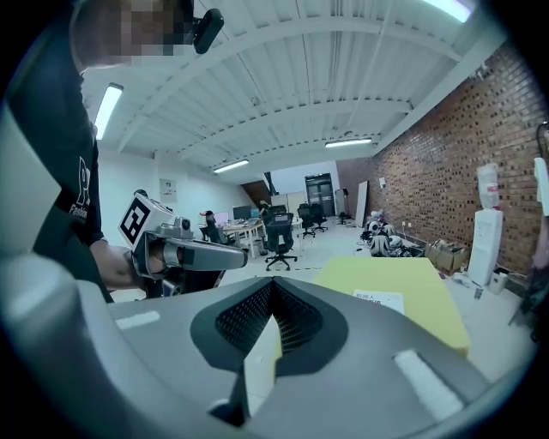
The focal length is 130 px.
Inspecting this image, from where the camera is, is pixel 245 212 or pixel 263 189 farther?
pixel 263 189

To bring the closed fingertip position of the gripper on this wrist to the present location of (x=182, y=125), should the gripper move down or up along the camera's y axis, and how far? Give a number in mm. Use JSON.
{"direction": "up", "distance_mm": 1792}

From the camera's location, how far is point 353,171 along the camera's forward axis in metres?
5.503

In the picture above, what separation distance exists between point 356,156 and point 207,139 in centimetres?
440.3

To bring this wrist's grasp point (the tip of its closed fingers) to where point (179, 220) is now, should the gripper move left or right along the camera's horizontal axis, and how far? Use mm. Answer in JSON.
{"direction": "left", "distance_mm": 146}

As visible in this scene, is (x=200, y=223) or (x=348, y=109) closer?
(x=348, y=109)

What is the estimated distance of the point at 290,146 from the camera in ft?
11.961

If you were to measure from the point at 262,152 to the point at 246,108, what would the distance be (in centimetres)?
199.4

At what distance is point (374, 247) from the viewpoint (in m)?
2.027

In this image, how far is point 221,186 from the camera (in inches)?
191.09

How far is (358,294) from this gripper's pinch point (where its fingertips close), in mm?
506

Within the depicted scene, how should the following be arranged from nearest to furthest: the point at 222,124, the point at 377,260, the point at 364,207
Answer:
the point at 377,260
the point at 222,124
the point at 364,207

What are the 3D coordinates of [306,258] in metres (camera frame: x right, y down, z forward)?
(0.657, 0.898, 2.555)

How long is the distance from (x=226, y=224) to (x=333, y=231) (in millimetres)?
3678

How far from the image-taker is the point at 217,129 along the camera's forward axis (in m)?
2.332

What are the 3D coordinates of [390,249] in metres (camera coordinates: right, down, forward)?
(2.118, 0.641, 1.866)

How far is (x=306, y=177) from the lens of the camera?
18.270 feet

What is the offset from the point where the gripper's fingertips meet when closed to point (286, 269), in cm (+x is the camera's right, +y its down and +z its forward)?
(22.4, 91.9, 209.0)

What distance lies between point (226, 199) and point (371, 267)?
5118 millimetres

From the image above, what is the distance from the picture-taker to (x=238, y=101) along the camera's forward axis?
169.9cm

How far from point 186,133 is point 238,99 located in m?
1.408

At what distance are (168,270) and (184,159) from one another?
13.884 feet

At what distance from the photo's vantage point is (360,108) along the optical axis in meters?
1.836

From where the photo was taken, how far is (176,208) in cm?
285.1

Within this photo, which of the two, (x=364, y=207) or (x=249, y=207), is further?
(x=364, y=207)

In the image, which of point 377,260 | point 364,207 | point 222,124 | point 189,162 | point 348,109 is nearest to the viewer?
point 377,260

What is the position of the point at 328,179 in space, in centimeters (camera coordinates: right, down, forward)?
(244.2, -161.7, 559.2)
